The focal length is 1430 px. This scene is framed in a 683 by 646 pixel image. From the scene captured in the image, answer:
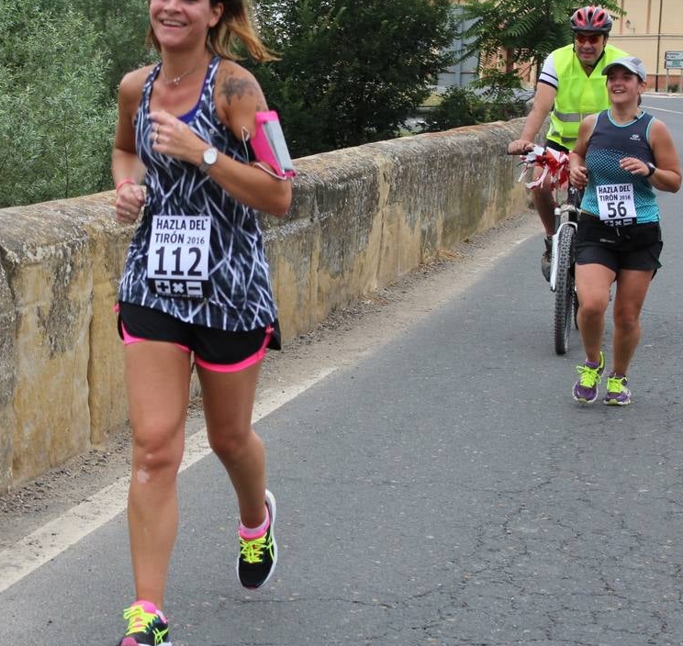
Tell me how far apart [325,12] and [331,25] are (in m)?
0.52

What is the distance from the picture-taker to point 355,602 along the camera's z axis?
14.4 feet

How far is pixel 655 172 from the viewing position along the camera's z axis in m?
6.71

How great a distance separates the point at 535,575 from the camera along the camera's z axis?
182 inches

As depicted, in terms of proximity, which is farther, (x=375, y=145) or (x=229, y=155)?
(x=375, y=145)

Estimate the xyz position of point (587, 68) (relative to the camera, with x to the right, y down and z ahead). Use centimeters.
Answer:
(142, -148, 822)

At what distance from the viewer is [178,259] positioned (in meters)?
3.78

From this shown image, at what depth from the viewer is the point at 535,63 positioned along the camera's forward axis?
20.0 metres

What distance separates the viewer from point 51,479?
5567mm

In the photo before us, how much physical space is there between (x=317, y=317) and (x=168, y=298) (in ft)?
16.6

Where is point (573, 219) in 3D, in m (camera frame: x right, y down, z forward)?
(1.36, -0.60, 8.32)

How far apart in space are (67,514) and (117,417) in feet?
3.55

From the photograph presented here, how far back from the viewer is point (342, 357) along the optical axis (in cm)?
810

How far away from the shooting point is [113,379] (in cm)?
617

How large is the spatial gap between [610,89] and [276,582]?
330cm

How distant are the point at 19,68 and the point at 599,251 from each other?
1354 cm

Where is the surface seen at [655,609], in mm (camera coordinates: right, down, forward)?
(952, 871, 4328)

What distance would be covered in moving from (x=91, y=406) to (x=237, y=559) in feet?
5.06

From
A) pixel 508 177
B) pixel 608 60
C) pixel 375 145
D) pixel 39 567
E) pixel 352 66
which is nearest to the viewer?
pixel 39 567

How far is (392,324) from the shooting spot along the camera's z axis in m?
9.19

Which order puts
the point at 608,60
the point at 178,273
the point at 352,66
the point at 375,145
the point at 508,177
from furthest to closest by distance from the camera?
1. the point at 352,66
2. the point at 508,177
3. the point at 375,145
4. the point at 608,60
5. the point at 178,273

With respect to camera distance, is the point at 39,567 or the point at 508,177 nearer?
the point at 39,567

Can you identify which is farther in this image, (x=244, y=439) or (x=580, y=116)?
(x=580, y=116)
